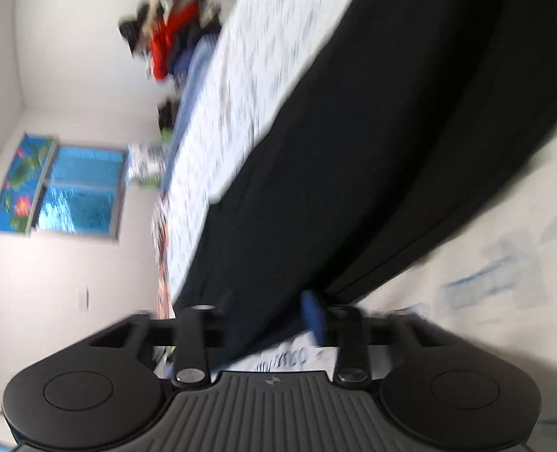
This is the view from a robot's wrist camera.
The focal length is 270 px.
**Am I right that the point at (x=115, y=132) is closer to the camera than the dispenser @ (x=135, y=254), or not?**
I can't find the dispenser in this picture.

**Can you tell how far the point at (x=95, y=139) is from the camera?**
259 cm from the camera.

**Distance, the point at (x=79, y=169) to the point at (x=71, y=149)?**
approx 34 cm

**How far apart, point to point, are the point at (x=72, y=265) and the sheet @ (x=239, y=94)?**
It's about 263 cm.

